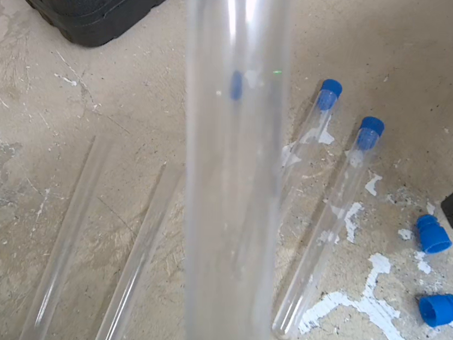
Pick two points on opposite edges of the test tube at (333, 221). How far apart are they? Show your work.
Real size ≈ 16.0 cm
Edge pixels: (279, 339), (380, 120)
Size in pixels = √((380 - 279)² + (339 - 120)²) = 241 px
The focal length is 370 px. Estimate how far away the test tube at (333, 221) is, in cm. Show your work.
Distance from the camera = focal length · real size / size in pixels = 370 · 16.0 / 241 = 24.6 cm
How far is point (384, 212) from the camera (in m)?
0.254
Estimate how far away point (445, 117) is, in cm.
28.6
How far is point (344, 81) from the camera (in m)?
0.307
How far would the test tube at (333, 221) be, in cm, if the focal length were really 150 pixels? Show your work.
Distance from the camera = focal length · real size / size in pixels = 150 · 16.0 / 241 = 10.0 cm
